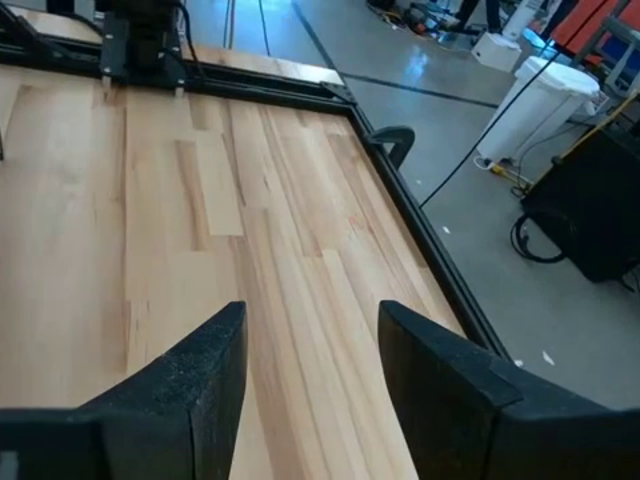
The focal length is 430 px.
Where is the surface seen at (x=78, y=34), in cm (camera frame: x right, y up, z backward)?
(-39.5, 33.7, -66.7)

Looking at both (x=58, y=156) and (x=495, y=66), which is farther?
(x=495, y=66)

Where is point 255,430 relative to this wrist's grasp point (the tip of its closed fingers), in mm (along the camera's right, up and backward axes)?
(-55, -144, -255)

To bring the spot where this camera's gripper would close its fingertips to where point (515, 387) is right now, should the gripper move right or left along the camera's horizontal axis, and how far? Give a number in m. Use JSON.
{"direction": "right", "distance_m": 0.029}

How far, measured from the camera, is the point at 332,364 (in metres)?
0.44

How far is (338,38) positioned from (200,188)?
3433 mm

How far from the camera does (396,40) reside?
404.6 cm

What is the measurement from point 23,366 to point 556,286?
237.5 cm

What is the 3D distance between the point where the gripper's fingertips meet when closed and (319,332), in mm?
360

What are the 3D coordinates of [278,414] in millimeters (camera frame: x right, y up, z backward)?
(-38, -156, -383)

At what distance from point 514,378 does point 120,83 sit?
2.289 ft

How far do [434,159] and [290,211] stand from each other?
2.30m

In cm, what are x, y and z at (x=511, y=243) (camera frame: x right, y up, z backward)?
(99.6, -1.9, -236.4)

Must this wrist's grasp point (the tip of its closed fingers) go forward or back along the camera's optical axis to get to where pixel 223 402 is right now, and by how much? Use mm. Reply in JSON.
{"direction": "back", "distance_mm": 34}

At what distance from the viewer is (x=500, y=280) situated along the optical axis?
2108mm

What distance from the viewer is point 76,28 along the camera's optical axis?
682 mm

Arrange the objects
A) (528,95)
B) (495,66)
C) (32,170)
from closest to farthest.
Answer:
(32,170), (528,95), (495,66)

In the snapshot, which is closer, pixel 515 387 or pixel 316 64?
pixel 515 387

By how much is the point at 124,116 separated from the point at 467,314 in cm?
52.6

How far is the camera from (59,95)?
22.09 inches

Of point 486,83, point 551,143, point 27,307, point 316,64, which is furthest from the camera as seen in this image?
point 486,83

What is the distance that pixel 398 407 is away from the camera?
9.6cm

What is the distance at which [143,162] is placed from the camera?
1.755 feet

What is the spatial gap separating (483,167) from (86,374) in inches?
113.85

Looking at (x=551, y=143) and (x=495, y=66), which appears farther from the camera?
(x=495, y=66)

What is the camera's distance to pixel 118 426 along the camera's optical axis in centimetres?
3.6

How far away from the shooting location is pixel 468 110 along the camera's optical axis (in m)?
3.46
